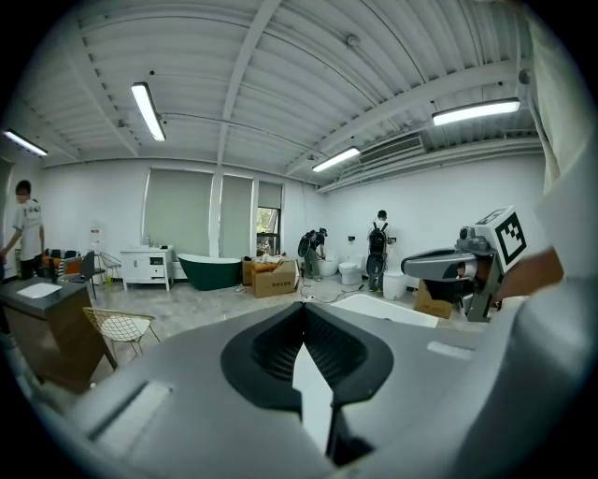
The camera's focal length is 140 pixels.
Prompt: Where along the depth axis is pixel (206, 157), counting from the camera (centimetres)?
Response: about 240.6 centimetres

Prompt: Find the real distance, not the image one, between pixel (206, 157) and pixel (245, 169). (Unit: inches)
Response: about 38.7 inches

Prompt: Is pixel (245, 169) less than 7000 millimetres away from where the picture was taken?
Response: yes

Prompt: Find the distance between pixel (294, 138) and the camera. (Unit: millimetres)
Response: about 2256 millimetres

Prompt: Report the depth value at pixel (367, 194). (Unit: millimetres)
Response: about 3328 millimetres

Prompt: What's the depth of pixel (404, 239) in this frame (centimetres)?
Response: about 260.4 centimetres

